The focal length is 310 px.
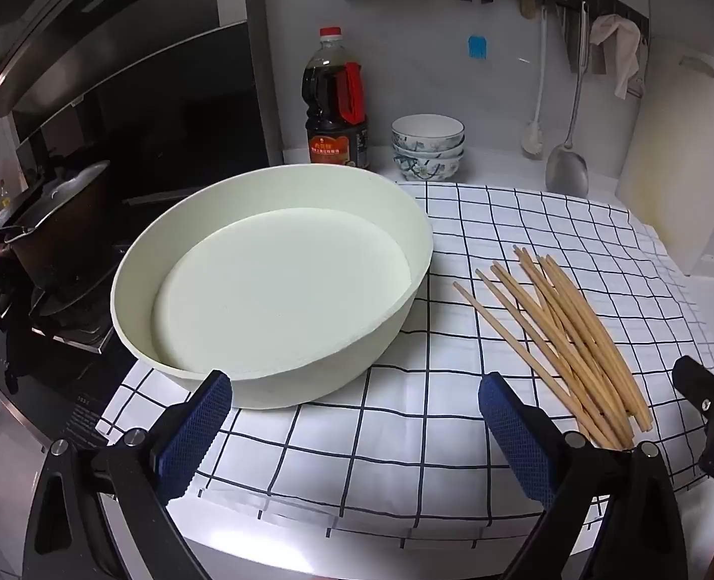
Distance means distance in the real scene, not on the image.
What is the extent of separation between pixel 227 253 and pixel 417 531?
0.32 meters

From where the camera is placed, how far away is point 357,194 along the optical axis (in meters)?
0.34

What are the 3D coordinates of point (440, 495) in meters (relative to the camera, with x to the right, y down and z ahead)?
(0.053, 0.130, 0.159)

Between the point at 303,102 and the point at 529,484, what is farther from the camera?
the point at 303,102

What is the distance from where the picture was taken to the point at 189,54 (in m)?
0.33

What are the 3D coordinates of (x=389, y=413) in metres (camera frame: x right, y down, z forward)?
(0.023, 0.088, 0.207)

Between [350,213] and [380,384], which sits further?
[350,213]

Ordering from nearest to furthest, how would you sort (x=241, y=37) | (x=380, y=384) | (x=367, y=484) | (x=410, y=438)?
(x=367, y=484)
(x=410, y=438)
(x=380, y=384)
(x=241, y=37)

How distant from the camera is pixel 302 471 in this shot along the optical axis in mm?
173

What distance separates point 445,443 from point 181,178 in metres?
0.61

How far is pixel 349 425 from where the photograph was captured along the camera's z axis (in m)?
0.20

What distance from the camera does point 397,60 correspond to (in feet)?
1.33

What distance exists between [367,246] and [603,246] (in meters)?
0.36

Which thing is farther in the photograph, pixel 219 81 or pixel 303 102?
pixel 303 102

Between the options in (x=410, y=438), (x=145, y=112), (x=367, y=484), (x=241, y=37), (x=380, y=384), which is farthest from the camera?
(x=145, y=112)

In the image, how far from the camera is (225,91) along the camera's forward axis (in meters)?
0.39

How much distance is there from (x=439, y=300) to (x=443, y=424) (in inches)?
4.88

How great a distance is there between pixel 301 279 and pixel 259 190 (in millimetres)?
151

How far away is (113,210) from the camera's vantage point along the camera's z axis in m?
0.29

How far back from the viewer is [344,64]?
1.152 feet

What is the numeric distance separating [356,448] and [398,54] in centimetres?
54.4

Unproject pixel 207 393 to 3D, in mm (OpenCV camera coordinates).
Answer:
(-48, 33, 86)

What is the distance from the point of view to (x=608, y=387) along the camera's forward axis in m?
0.20
